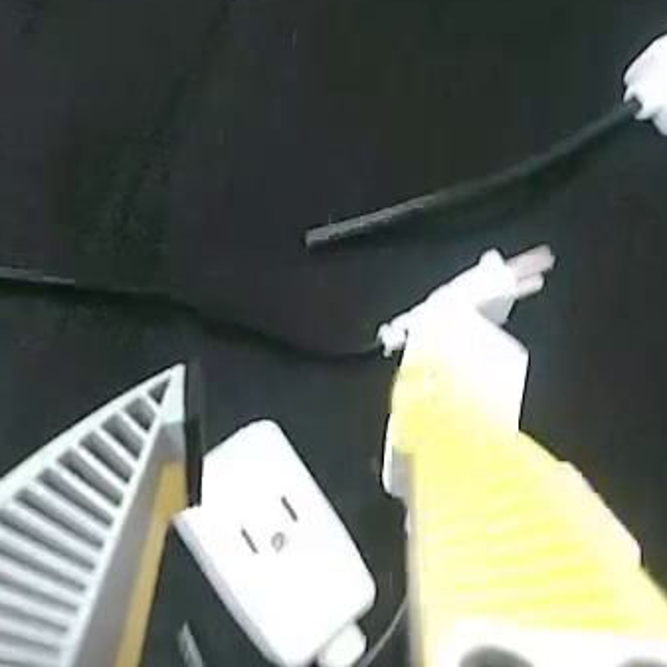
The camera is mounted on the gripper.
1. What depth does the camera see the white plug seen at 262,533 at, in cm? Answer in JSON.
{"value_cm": 20.1}
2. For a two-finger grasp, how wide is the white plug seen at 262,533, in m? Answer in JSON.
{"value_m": 0.032}
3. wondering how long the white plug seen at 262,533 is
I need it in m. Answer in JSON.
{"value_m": 0.057}
